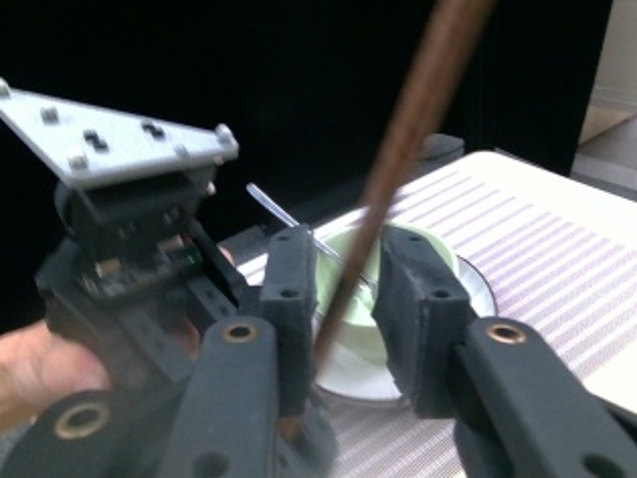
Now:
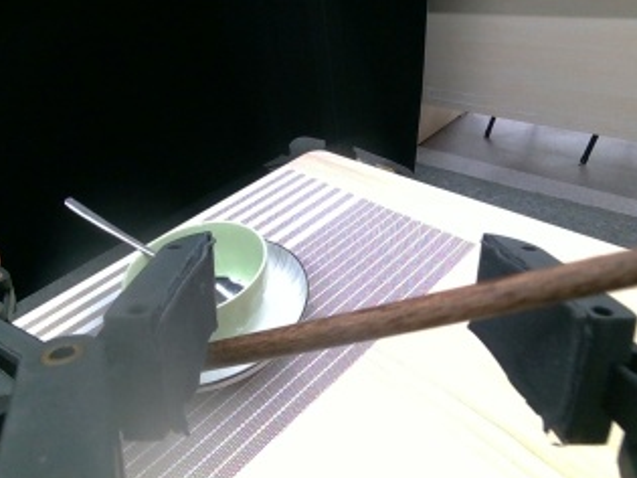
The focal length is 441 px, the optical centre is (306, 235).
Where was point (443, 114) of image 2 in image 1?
[606, 116]
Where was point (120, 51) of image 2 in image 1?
[274, 42]
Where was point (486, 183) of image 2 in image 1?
out of view
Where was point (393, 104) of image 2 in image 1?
[552, 103]
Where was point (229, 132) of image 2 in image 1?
[366, 126]
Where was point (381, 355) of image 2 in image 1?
hidden
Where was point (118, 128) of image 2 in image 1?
[263, 116]
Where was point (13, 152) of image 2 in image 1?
hidden
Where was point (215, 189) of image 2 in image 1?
[345, 182]
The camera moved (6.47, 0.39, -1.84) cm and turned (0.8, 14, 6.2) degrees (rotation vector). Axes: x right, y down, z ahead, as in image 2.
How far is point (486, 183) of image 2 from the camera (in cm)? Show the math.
In image 1: out of view, so can't triangulate
Depth ≈ 168.5 cm
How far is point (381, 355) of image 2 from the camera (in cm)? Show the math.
In image 1: hidden, so can't triangulate
Depth ≈ 35.0 cm
